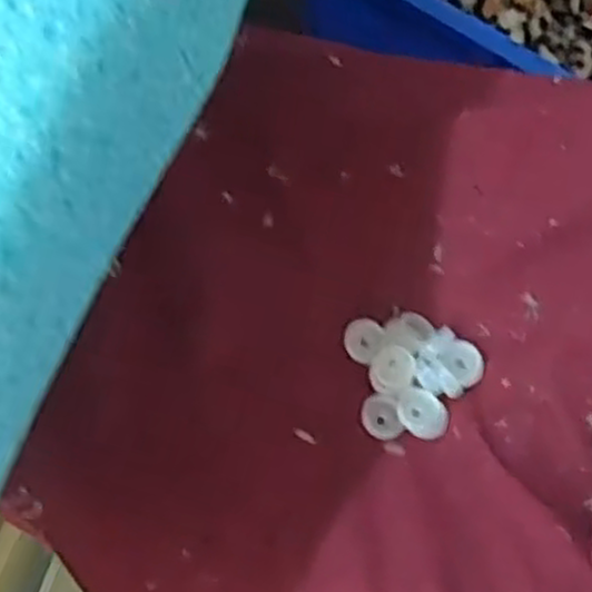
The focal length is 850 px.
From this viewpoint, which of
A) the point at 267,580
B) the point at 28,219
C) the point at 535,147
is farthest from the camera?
the point at 535,147

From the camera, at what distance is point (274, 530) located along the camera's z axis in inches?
12.16

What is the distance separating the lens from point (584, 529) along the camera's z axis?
0.311 m

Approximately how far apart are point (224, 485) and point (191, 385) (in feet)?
0.133

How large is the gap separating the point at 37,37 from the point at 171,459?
0.599 ft

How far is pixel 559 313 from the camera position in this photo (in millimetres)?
328

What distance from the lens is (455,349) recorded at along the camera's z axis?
1.138ft

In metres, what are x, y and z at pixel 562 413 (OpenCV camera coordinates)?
(0.102, 0.045, 0.330)

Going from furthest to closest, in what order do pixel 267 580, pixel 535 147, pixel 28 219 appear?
pixel 535 147
pixel 267 580
pixel 28 219

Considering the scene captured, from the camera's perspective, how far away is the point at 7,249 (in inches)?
6.85

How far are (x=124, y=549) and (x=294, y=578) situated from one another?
0.066 meters

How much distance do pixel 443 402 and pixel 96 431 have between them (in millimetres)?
136

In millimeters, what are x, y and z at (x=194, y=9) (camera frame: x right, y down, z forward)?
(-25, -70, 203)

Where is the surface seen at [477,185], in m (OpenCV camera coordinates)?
(0.073, -0.044, 0.340)

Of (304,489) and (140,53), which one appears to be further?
(304,489)

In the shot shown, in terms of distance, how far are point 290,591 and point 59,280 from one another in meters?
0.162

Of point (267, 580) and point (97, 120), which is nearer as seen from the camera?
point (97, 120)

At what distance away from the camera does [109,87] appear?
0.613ft

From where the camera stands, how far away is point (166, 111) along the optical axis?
0.672ft

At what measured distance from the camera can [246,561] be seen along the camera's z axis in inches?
12.02

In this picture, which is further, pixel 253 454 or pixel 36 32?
pixel 253 454

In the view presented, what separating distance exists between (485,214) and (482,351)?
5.6 centimetres

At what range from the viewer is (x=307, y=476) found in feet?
1.057
